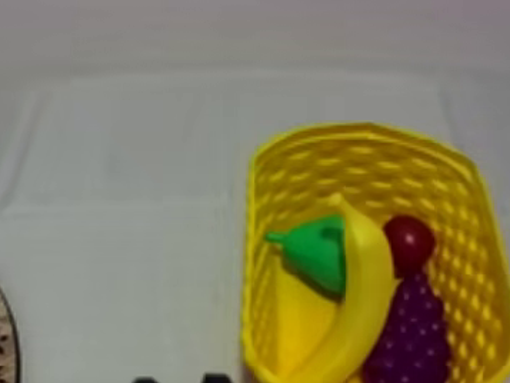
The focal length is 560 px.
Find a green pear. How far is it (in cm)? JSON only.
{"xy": [319, 255], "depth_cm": 39.9}
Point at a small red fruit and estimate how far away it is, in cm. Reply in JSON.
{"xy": [410, 240], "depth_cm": 40.9}
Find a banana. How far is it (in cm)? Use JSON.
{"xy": [357, 307], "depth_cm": 35.9}
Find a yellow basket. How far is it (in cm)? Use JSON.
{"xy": [477, 215], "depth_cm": 36.9}
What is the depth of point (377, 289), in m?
0.353
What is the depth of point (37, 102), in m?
0.586
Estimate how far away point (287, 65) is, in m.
0.587
